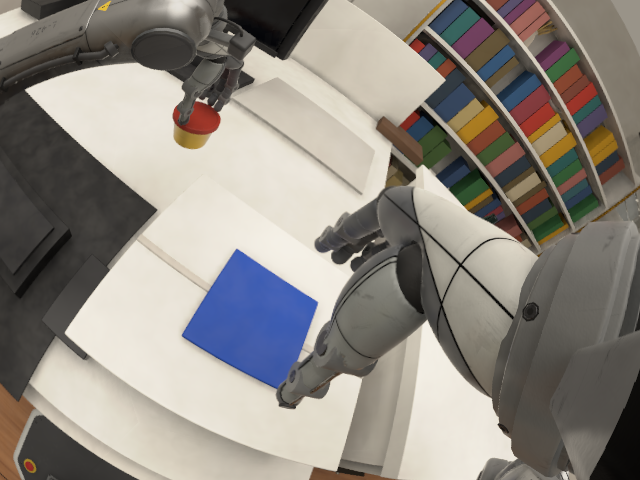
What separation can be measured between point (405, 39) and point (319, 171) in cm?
117.6

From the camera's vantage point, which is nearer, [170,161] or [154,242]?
[154,242]

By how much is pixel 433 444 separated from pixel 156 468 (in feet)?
1.518

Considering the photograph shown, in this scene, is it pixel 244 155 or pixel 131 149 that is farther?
pixel 244 155

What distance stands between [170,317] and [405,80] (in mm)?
1409

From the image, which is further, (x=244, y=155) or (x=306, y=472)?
(x=244, y=155)

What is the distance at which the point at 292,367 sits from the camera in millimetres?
136

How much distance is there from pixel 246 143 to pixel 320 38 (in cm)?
90.4

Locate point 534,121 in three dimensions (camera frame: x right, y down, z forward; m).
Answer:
(1.468, -0.811, 1.303)

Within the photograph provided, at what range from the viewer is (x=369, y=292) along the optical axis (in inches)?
3.45

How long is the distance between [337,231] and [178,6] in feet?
0.633

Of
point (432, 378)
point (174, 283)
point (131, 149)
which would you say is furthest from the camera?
point (131, 149)

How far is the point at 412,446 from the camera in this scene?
33.5 cm

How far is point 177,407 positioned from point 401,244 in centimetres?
25.5

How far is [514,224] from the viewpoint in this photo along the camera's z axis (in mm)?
1907

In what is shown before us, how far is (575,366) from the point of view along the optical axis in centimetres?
2.2

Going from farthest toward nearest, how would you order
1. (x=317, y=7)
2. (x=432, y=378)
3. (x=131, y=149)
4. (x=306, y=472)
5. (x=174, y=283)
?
(x=317, y=7) → (x=131, y=149) → (x=432, y=378) → (x=306, y=472) → (x=174, y=283)

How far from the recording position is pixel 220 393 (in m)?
0.232

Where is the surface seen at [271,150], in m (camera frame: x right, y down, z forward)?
(-0.139, -0.257, 0.736)

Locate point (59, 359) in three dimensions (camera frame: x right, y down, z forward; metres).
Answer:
(-0.390, 0.179, 0.237)

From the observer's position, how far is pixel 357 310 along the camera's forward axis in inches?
3.57

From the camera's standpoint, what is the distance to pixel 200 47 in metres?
0.223

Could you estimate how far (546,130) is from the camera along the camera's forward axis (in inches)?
51.15
